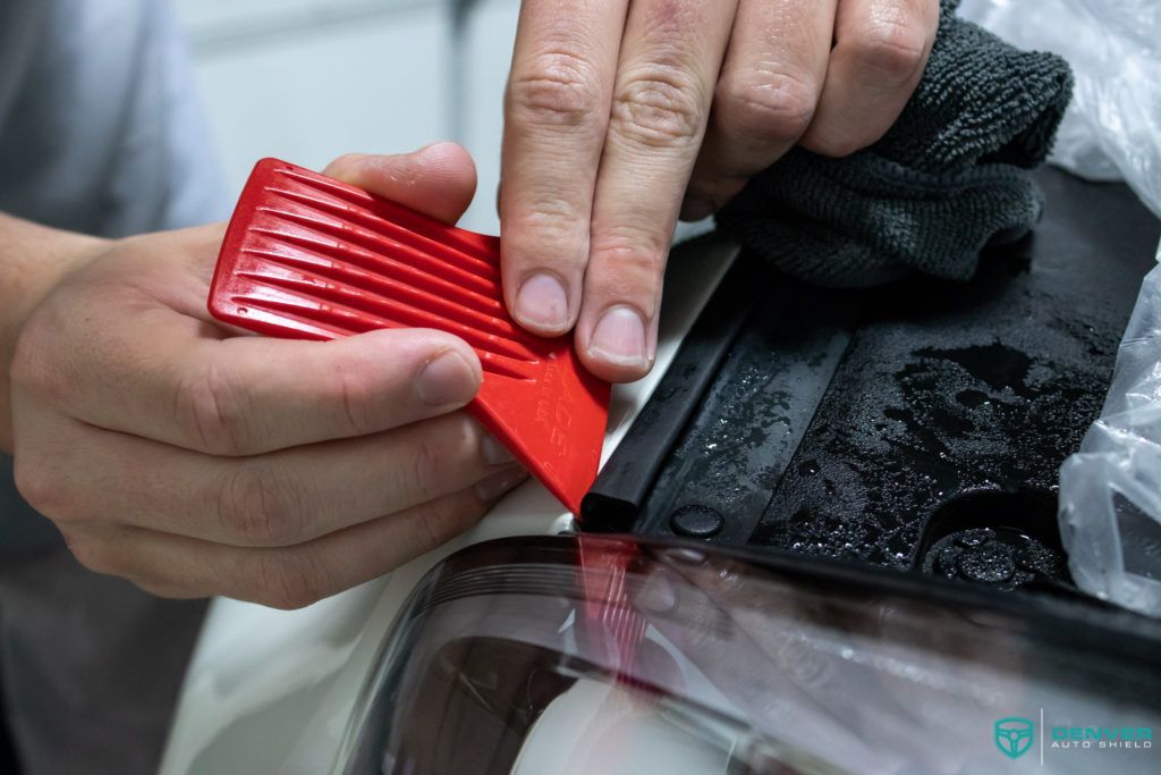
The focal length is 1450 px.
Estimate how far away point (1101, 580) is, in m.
0.245
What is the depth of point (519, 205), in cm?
29.0
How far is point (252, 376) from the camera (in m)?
0.255
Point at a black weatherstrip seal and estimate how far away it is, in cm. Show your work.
Pixel: (674, 399)
Endpoints: (594, 530), (757, 258)
Size in the image = √((757 - 594)² + (530 - 258)²) = 317 px
True size ≈ 6.3 cm
Depth = focal length · true size / size in the image = 1450 · 6.3 / 317 = 28.8 cm
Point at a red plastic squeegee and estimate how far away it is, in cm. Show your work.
Pixel: (407, 285)
Endpoints: (240, 201), (602, 431)
Size in the image = √((602 - 240)² + (431 - 201)²) = 429 px
True size ≈ 8.0 cm
Depth = focal length · true size / size in the image = 1450 · 8.0 / 429 = 27.0 cm
